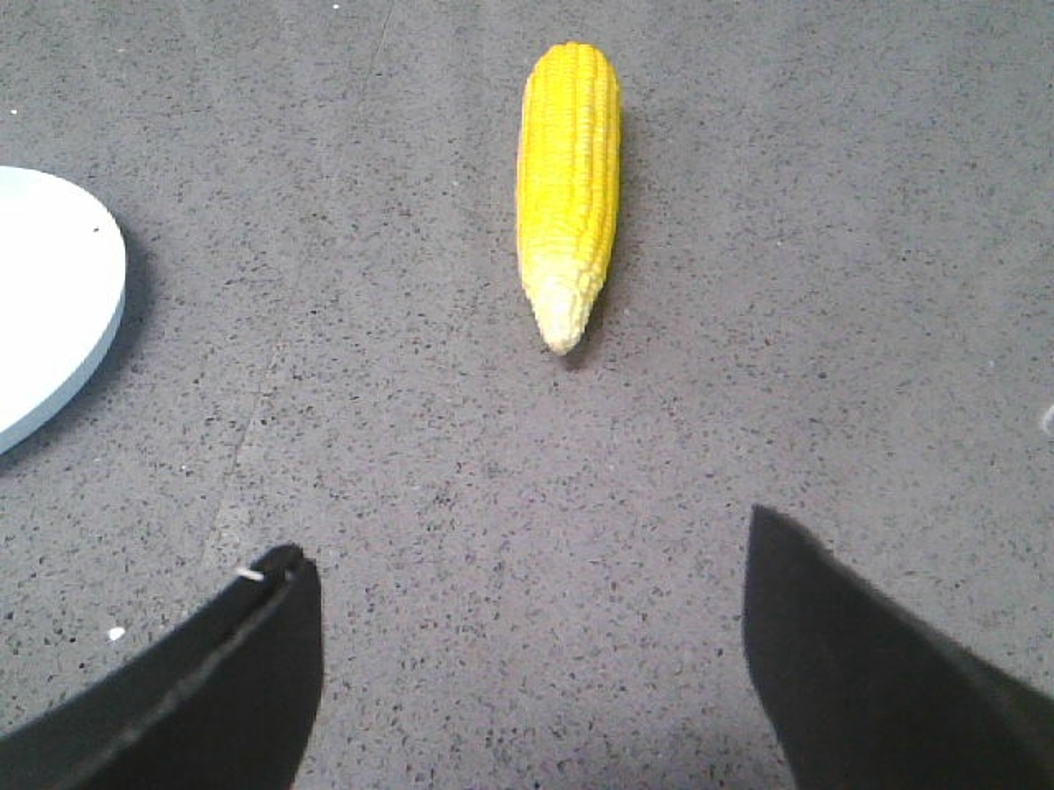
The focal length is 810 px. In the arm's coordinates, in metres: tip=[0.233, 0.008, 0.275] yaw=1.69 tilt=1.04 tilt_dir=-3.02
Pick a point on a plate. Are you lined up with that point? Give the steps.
Plate: pixel (68, 311)
Where the gripper would land if it went straight down: below the picture
Offset right in the picture ~ -0.207 m
Offset up in the picture ~ 0.203 m
Picture right, in the arm's axes = (cos(yaw), sin(yaw)) = (cos(1.69), sin(1.69)) = (-0.119, 0.993)
Picture up, in the arm's axes = (-sin(yaw), cos(yaw)) = (-0.993, -0.119)
Move = offset right * picture right + offset up * picture up = -0.207 * (-0.119, 0.993) + 0.203 * (-0.993, -0.119) = (-0.177, -0.230) m
Goal = tip + move = (0.233, 0.008) + (-0.177, -0.230) = (0.056, -0.222) m
Distance to move = sqrt((-0.177)**2 + (-0.230)**2) = 0.290 m
Lined up (within 0.02 m)? 0.290 >= 0.02, so no
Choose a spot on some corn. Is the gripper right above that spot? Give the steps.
Corn: pixel (570, 183)
Where the gripper would land if it went straight down: below the picture
Offset right in the picture ~ 0.016 m
Offset up in the picture ~ 0.240 m
Picture right, in the arm's axes = (cos(yaw), sin(yaw)) = (cos(1.69), sin(1.69)) = (-0.119, 0.993)
Picture up, in the arm's axes = (-sin(yaw), cos(yaw)) = (-0.993, -0.119)
Move = offset right * picture right + offset up * picture up = 0.016 * (-0.119, 0.993) + 0.240 * (-0.993, -0.119) = (-0.240, -0.013) m
Goal = tip + move = (0.233, 0.008) + (-0.240, -0.013) = (-0.007, -0.005) m
Distance to move = sqrt((-0.240)**2 + (-0.013)**2) = 0.240 m
Lined up (within 0.02 m)? 0.240 >= 0.02, so no
